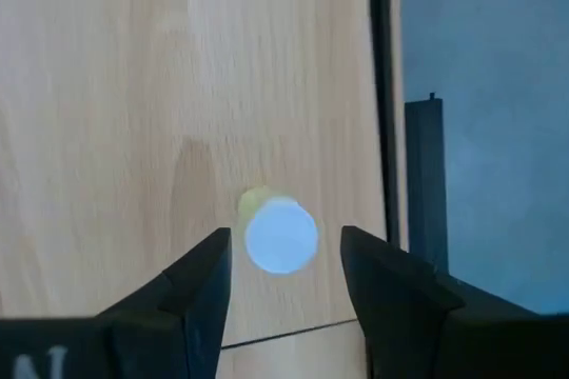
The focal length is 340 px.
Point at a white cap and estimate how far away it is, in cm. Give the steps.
Pixel: (281, 232)
Edge pixels: (255, 263), (307, 212)
Span in the image = sqrt((307 - 255)^2 + (263 - 212)^2) = 73 px
True span ≈ 2.6 cm
Depth = focal length * true span / span in the image = 340 * 2.6 / 73 = 12.1 cm
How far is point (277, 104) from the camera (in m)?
0.18
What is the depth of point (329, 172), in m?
0.19
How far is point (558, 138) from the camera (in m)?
1.24
